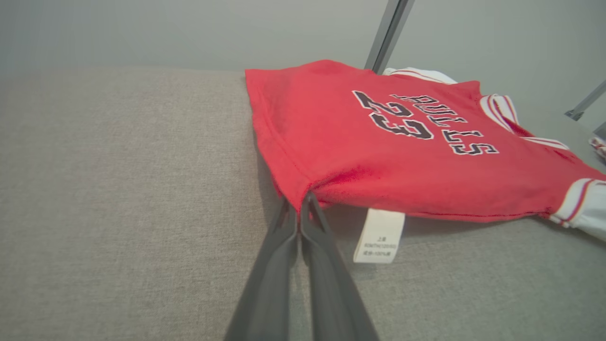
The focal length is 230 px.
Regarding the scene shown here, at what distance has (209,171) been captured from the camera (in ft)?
0.638

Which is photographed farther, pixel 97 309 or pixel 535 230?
pixel 535 230

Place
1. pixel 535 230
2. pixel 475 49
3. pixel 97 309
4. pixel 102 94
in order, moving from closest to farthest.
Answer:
pixel 97 309
pixel 535 230
pixel 102 94
pixel 475 49

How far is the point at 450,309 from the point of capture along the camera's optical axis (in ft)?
0.514

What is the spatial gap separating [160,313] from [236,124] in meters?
0.178

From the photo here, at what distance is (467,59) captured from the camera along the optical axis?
70.6cm

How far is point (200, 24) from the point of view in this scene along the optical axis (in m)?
0.501

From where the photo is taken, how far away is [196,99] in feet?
0.881

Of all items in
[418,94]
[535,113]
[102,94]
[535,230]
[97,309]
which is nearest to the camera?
[97,309]

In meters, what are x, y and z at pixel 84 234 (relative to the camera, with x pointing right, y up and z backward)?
(-0.144, -0.035, -0.145)

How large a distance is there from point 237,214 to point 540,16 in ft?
3.342

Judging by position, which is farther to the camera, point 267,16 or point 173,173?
point 267,16

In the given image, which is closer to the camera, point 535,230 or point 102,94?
point 535,230

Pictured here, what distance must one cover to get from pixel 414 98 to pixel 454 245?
0.213m

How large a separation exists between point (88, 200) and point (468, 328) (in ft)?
0.926

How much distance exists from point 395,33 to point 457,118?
0.450 metres

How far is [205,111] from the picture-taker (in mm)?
252

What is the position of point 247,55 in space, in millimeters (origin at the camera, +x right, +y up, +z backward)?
(-141, 315, -572)

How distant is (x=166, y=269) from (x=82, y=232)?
65mm

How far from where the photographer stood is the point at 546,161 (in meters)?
0.256

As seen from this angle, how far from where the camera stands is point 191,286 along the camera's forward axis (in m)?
0.137

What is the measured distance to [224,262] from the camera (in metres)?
0.150

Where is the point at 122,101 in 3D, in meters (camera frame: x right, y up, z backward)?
(-0.199, 0.088, -0.247)
